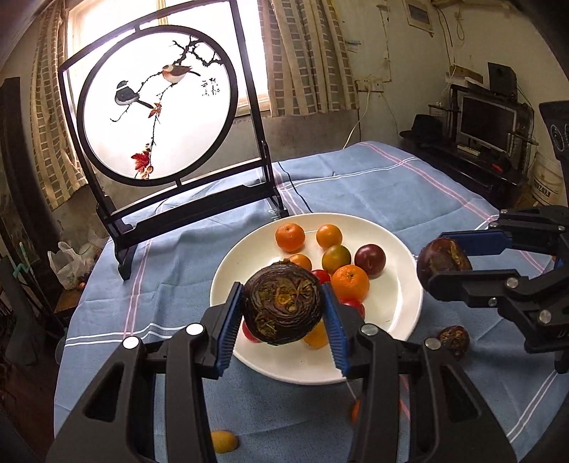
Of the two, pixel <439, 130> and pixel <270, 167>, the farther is pixel <439, 130>.
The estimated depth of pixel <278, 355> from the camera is 20.0 cm.
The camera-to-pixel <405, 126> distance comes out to 110.3 cm.
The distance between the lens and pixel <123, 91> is 23.3 cm.
